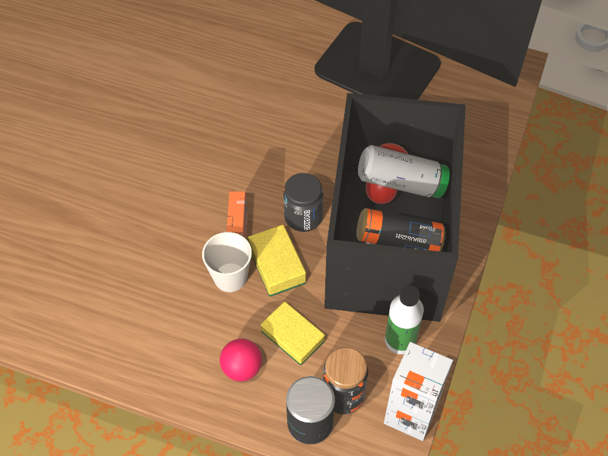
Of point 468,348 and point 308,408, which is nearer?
point 308,408

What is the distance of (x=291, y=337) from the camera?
1.532m

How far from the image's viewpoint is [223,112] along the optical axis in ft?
5.958

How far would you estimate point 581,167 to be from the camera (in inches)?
99.47

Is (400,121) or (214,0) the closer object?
(400,121)

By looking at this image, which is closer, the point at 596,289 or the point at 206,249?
the point at 206,249

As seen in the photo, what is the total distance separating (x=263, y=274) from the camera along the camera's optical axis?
158.3 cm

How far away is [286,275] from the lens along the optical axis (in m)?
1.579

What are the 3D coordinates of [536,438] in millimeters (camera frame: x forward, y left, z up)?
(2128, -538, -488)

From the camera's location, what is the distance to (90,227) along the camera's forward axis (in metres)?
1.679

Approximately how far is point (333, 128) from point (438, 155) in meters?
0.240

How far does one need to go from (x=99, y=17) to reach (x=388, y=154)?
0.787m

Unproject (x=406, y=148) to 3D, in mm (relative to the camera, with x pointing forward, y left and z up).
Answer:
(1654, -184, 143)

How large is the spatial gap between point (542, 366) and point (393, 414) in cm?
90.3

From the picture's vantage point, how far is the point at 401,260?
1.415 m

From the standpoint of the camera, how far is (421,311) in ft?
4.752

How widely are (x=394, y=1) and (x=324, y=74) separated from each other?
0.780 feet
